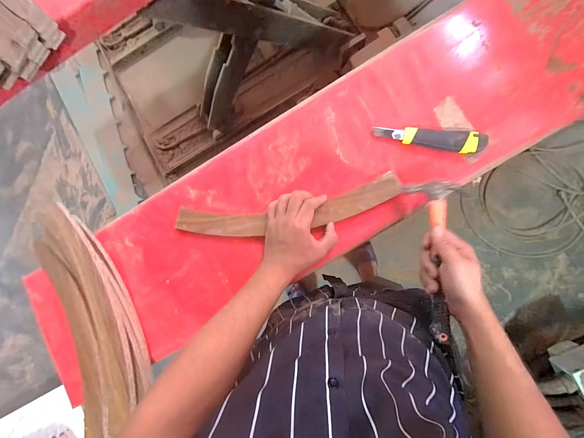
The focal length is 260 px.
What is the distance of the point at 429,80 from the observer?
0.494 metres

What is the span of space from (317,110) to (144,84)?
159.2 cm

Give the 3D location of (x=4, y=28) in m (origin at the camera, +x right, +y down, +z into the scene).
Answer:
(-0.616, -0.410, 0.549)

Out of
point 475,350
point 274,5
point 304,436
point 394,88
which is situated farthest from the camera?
point 274,5

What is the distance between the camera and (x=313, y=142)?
1.667 feet

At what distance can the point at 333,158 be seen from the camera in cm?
49.9

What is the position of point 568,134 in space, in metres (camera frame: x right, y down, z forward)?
(1.303, -0.400, 1.206)

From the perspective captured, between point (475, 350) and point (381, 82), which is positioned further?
point (381, 82)

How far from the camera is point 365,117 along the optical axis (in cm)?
50.3

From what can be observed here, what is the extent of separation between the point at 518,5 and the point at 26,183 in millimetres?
2701

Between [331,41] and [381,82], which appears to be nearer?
[381,82]

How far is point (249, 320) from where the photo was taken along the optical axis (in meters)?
0.382

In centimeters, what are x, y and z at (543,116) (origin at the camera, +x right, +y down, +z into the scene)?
(45.9, -18.8, 46.7)

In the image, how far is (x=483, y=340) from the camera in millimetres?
356

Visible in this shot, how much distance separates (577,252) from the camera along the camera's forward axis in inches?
49.15

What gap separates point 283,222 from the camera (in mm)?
447

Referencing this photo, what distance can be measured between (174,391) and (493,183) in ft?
5.187

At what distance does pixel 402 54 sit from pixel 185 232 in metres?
0.559

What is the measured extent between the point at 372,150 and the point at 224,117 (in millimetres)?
1202

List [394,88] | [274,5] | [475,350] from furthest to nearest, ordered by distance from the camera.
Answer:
[274,5], [394,88], [475,350]

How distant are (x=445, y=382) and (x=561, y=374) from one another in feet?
3.864

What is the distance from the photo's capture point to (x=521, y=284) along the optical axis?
4.211ft

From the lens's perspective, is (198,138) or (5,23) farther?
(198,138)
